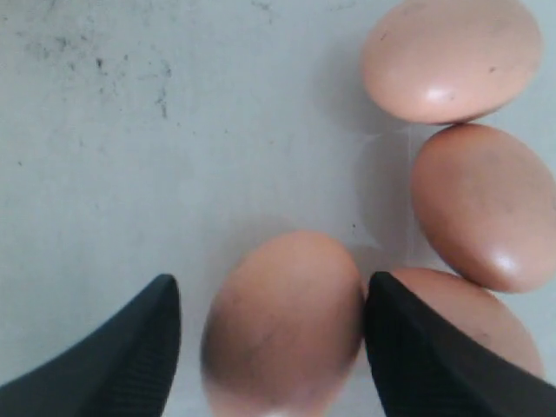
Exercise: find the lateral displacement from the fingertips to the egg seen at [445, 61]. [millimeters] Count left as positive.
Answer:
-48
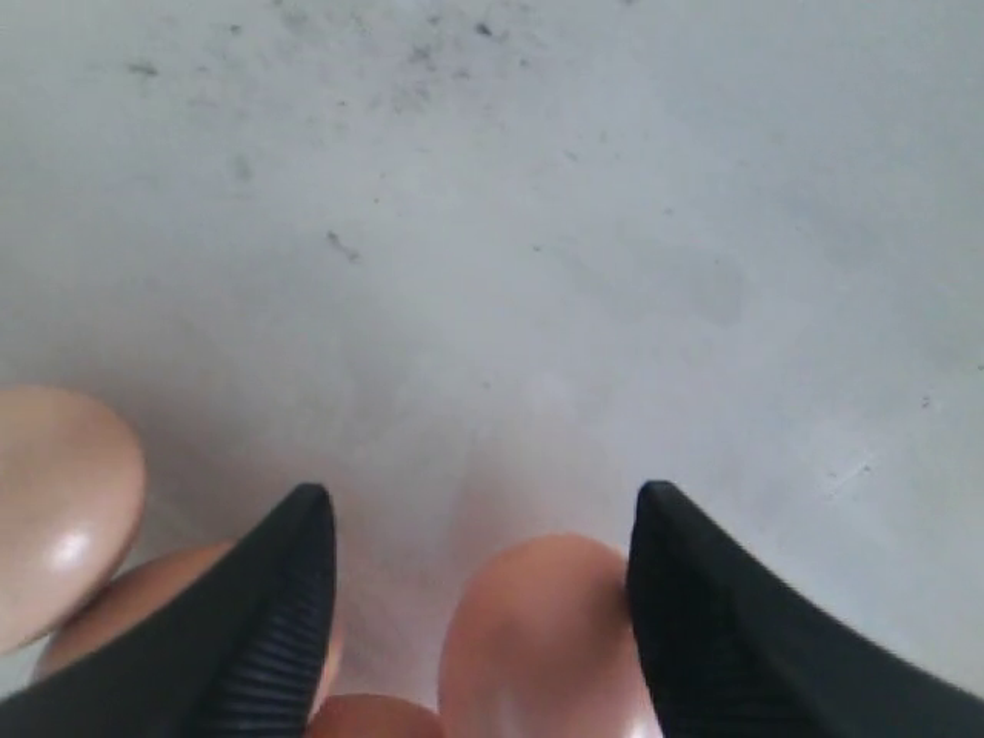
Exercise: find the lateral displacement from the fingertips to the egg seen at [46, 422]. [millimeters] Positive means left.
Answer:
+70
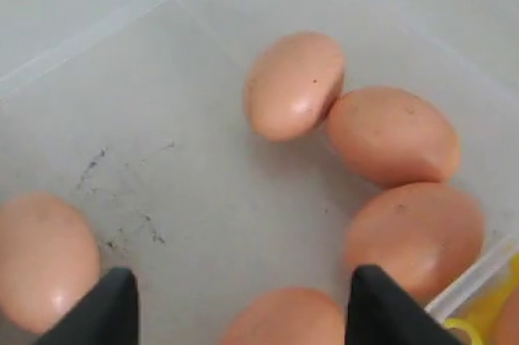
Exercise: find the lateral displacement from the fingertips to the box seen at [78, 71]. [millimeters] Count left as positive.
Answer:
+88
